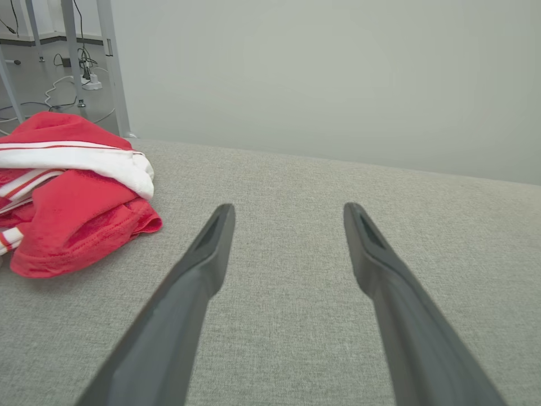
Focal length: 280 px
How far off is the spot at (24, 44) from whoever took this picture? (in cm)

The spot at (24, 44) sits about 216.2 cm away.

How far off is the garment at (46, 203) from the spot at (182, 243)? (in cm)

approx 10.7 cm

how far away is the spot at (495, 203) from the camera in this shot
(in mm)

About 391 mm from the camera.

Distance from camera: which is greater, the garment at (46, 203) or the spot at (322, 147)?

The spot at (322, 147) is more distant.

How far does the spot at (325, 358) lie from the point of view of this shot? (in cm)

About 19.4 cm.

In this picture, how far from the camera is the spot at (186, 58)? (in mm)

574 mm or so.

